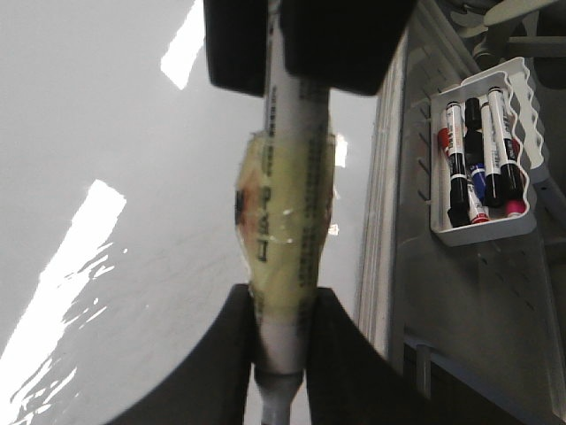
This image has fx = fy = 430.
Which is further into the scene, the point at (354,181) or the point at (526,177)?
=> Seen from the camera, of the point at (354,181) and the point at (526,177) the further one is the point at (526,177).
Give me the range from the camera to the point at (439,205). Answer in centimetres.
=> Seen from the camera, the point at (439,205) lies at a depth of 44.3 cm.
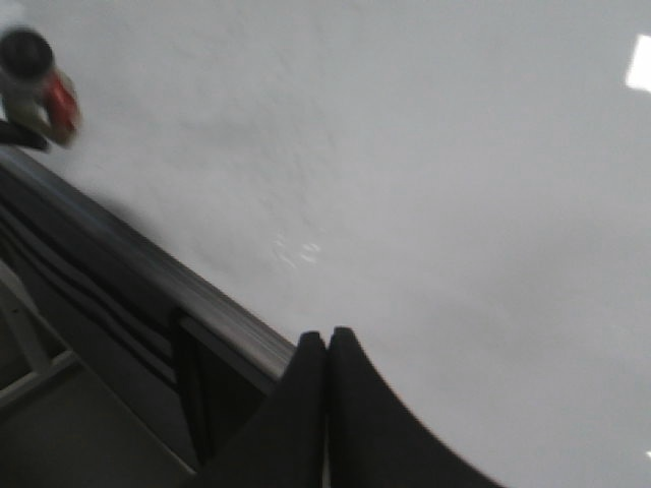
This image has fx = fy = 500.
Which is further into the scene, the point at (290,27) or the point at (585,170)?
=> Seen from the camera, of the point at (290,27) and the point at (585,170) the further one is the point at (290,27).
Give me the range from the camera to the point at (53,35). Answer in centimetres.
=> Seen from the camera, the point at (53,35) lies at a depth of 39.2 cm.
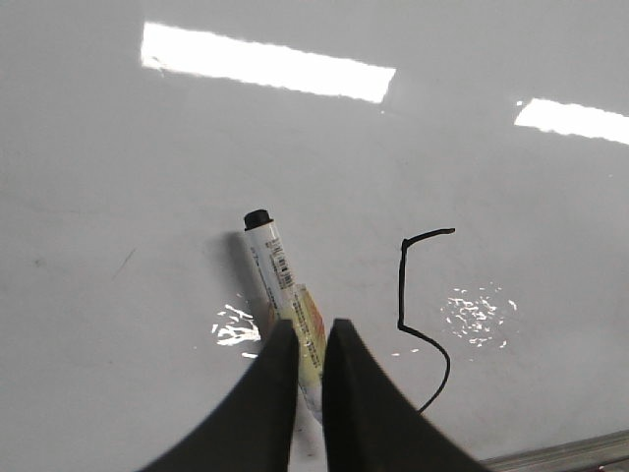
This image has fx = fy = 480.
Which is further into the scene, the point at (446,197) or the point at (288,41)?
=> Seen from the camera, of the point at (446,197) and the point at (288,41) the further one is the point at (446,197).
Give me the range from the camera to the point at (430,364). Answer in centimetres.
=> Seen from the camera, the point at (430,364) lies at a depth of 30.6 cm.
